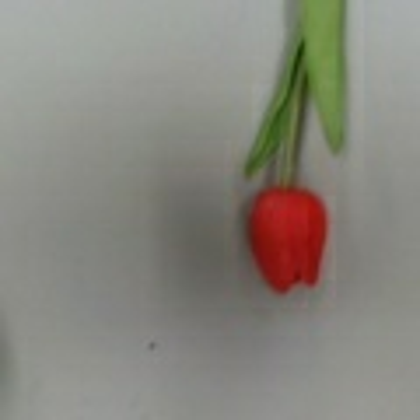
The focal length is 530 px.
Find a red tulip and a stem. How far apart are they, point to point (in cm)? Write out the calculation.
Red tulip: at (288, 229), depth ≈ 22.0 cm
Stem: at (288, 173), depth ≈ 23.1 cm
Offset in the image plane ≈ 2.4 cm
Depth offset = 23.1 - 22.0 = 1.1 cm
Straight-line distance = √(offset in the image plane² + depth offset²) = √(2.4² + 1.1²) = 2.6 cm
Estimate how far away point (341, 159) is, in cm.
24.0
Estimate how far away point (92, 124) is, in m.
0.239
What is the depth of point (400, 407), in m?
0.265
